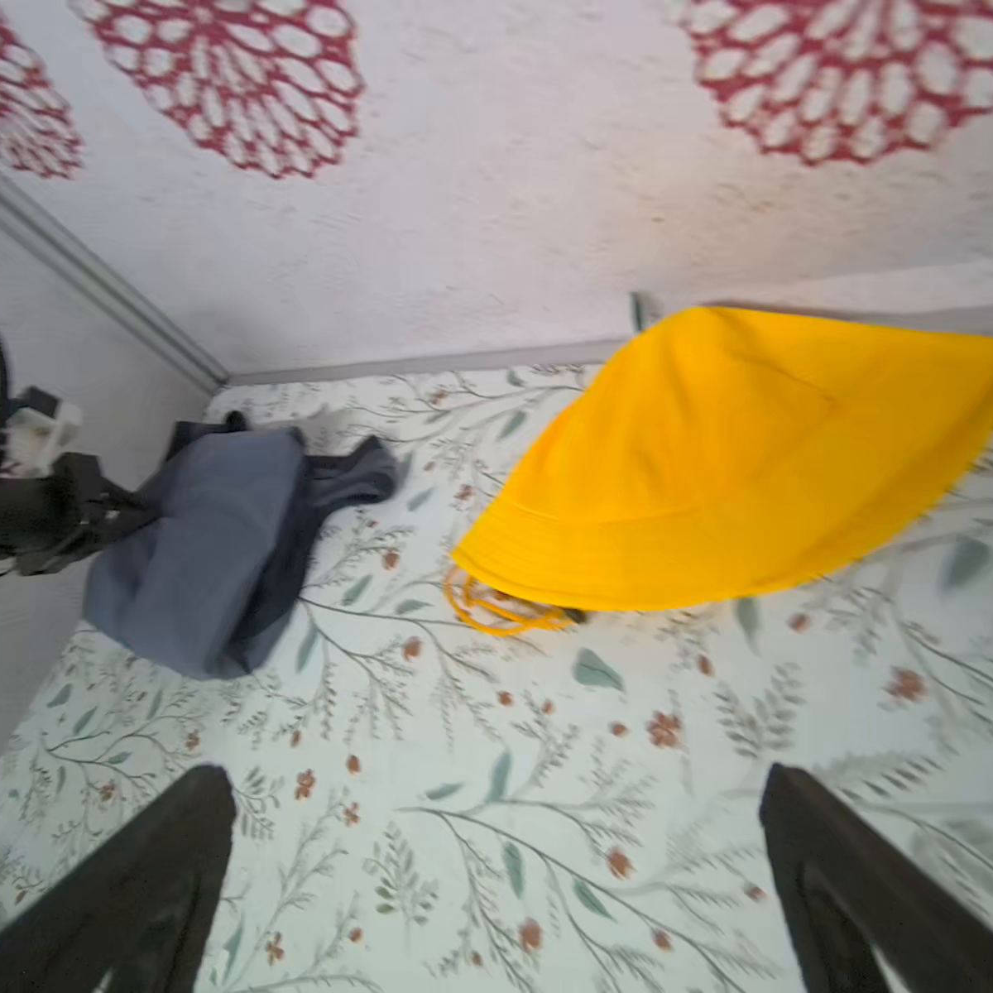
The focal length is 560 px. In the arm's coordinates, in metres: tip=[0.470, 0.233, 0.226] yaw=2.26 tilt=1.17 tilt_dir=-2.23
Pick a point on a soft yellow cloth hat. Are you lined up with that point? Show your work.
Soft yellow cloth hat: at (743, 465)
Spot straight below the gripper: (721, 889)
Offset right in the image ≈ 0.059 m
Offset up in the image ≈ 0.185 m
Image right, in the arm's axes = (cos(yaw), sin(yaw)) = (cos(2.26), sin(2.26)) = (-0.636, 0.772)
Image up, in the arm's axes = (-sin(yaw), cos(yaw)) = (-0.772, -0.636)
Move = offset right × image right + offset up × image up = 0.059 × (-0.636, 0.772) + 0.185 × (-0.772, -0.636) = (-0.180, -0.072) m
Goal = tip + move = (0.470, 0.233) + (-0.180, -0.072) = (0.290, 0.161) m
Distance to move = √((-0.180)² + (-0.072)²) = 0.194 m
Lined up (within 0.02 m)? 0.194 ≥ 0.02, so no
